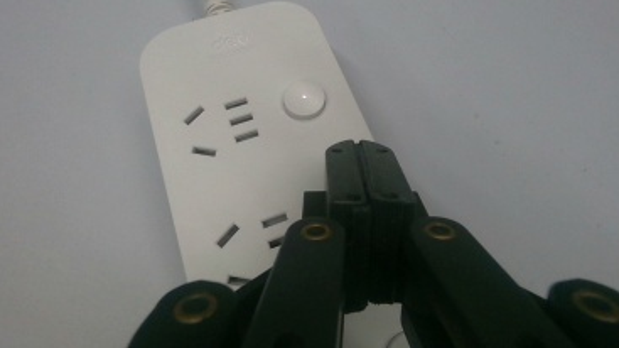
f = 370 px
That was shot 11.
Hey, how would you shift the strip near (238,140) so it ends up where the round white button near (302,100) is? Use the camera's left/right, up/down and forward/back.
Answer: 0.020 m right, 0.014 m up, 0.005 m forward
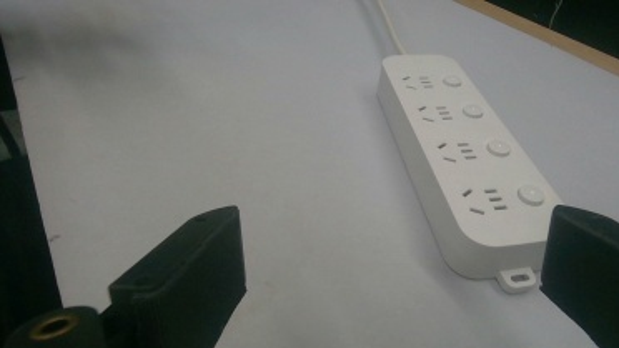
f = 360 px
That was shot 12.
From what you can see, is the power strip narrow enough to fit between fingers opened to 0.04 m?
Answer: no
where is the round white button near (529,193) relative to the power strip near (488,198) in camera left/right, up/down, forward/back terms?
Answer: 0.024 m right, 0.003 m up, 0.003 m forward
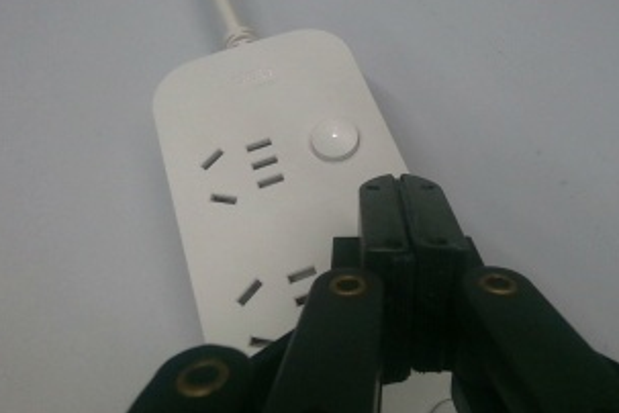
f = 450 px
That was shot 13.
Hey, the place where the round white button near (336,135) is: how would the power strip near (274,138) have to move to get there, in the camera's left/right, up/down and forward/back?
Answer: 0.019 m right, 0.000 m up, 0.001 m back
